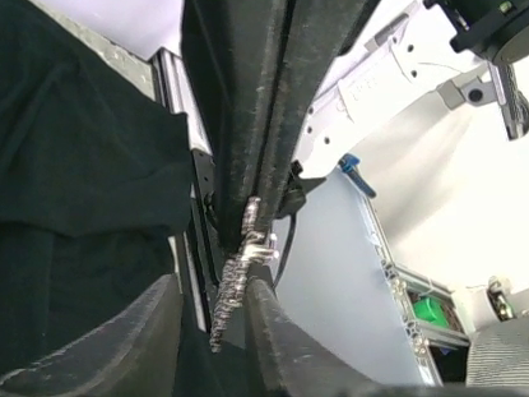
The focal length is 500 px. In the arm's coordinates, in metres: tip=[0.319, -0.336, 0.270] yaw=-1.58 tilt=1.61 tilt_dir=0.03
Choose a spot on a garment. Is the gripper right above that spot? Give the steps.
Garment: at (7, 184)
Spot straight below the gripper: (210, 288)
Offset right in the picture ~ -0.033 m
Offset up in the picture ~ 0.210 m
Picture right, in the arm's axes = (cos(yaw), sin(yaw)) = (cos(-1.58), sin(-1.58)) = (-0.009, -1.000)
Picture up, in the arm's axes = (-sin(yaw), cos(yaw)) = (1.000, -0.009)
Move = offset right * picture right + offset up * picture up = -0.033 * (-0.009, -1.000) + 0.210 * (1.000, -0.009) = (0.210, 0.031) m
Goal = tip + move = (0.319, -0.336) + (0.210, 0.031) = (0.529, -0.305) m
Length of the move = sqrt(0.210**2 + 0.031**2) = 0.212 m
Lined up (within 0.02 m)? 0.212 >= 0.02, so no
